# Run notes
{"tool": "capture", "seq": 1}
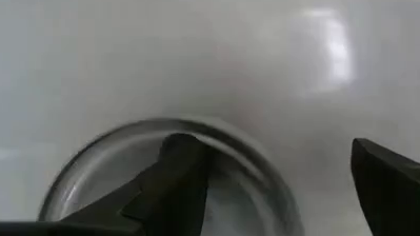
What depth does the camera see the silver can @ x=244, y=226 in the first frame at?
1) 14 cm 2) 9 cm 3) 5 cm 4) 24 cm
1

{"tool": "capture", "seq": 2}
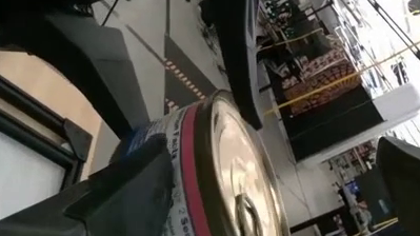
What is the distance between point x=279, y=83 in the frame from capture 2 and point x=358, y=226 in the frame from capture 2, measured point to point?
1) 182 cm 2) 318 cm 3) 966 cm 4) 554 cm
2

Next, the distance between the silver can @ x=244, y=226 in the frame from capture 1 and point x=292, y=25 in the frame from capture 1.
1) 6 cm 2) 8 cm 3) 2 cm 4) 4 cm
2

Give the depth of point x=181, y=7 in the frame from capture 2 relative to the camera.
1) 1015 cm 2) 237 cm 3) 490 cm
3

